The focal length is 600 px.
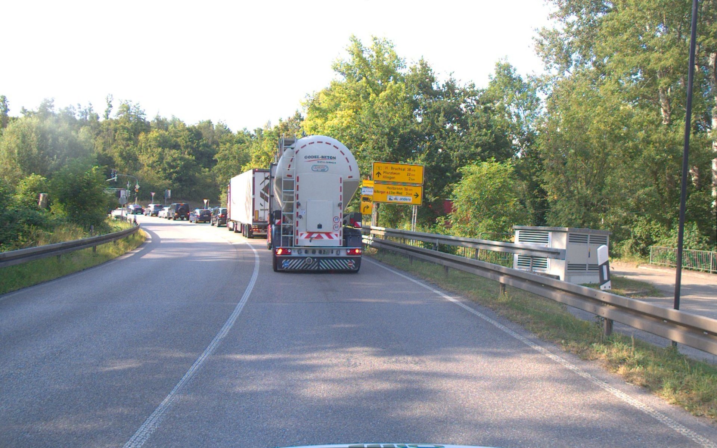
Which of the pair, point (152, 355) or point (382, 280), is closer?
point (152, 355)

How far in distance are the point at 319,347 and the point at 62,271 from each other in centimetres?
1147

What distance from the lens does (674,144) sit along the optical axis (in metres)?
30.8

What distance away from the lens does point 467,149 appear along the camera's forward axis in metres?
38.1

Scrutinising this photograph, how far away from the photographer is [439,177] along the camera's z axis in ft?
125

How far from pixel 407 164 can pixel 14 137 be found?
140 ft

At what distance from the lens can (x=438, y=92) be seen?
41517mm

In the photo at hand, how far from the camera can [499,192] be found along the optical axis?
28.6 metres

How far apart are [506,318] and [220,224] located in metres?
49.1

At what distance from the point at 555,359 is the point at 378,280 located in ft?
28.8

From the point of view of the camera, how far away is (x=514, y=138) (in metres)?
41.0

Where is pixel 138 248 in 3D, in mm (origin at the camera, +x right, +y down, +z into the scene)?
(-10316, 1238, 27588)

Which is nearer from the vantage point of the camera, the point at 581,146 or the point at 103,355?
the point at 103,355

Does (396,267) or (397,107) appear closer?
(396,267)

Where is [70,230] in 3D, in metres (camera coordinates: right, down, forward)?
(-13.12, 0.46, 26.95)

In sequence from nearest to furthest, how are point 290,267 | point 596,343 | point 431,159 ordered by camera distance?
point 596,343, point 290,267, point 431,159

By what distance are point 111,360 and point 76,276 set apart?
10.3m

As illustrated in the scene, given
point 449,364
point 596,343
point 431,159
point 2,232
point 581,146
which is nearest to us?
point 449,364

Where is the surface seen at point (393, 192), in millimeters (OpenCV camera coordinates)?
(1500, -1408, 31681)

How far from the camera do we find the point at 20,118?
5733 cm

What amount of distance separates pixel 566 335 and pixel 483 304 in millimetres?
3218

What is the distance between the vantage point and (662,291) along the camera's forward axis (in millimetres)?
21141

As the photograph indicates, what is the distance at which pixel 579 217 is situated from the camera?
2251 centimetres
